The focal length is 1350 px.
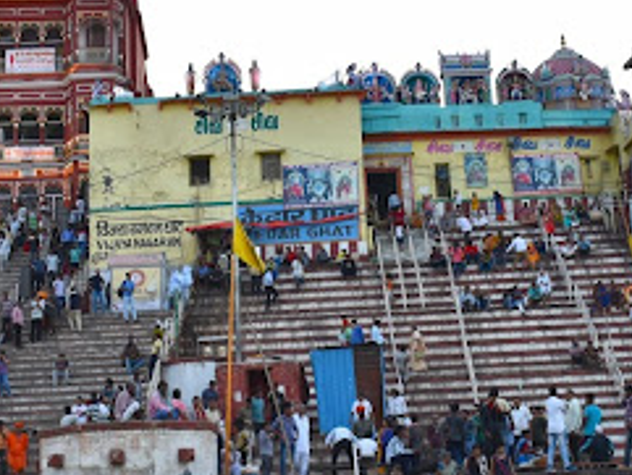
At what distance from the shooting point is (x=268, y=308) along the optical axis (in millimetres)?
33528

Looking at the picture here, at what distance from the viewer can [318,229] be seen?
3898 centimetres

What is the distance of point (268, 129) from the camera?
4100 cm

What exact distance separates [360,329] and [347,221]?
1077 cm

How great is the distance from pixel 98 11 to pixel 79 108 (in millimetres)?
3683

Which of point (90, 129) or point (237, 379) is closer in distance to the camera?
point (237, 379)

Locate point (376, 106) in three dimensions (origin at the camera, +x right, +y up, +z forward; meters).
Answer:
(1.96, 4.27, 43.70)

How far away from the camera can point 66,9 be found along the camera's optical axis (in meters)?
46.6

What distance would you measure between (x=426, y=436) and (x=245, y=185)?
707 inches

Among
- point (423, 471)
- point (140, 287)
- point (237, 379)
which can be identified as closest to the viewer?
point (423, 471)

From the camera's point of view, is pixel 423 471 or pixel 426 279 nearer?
pixel 423 471

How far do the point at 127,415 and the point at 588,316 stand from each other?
13049 mm

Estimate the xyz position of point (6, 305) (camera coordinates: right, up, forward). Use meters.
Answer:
(-7.39, -1.62, 32.06)

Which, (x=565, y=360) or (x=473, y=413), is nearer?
(x=473, y=413)

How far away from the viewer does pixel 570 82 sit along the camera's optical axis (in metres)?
50.1

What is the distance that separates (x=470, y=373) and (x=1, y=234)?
17.7 meters

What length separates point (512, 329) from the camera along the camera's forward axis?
104ft

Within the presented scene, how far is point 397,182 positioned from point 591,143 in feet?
21.5

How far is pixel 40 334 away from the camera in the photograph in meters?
31.7

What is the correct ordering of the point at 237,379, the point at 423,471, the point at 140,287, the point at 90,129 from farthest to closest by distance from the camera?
1. the point at 90,129
2. the point at 140,287
3. the point at 237,379
4. the point at 423,471

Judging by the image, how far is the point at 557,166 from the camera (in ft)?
143

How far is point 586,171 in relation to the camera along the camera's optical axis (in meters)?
43.9

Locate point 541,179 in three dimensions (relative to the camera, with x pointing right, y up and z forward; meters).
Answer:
(7.22, 1.86, 43.24)
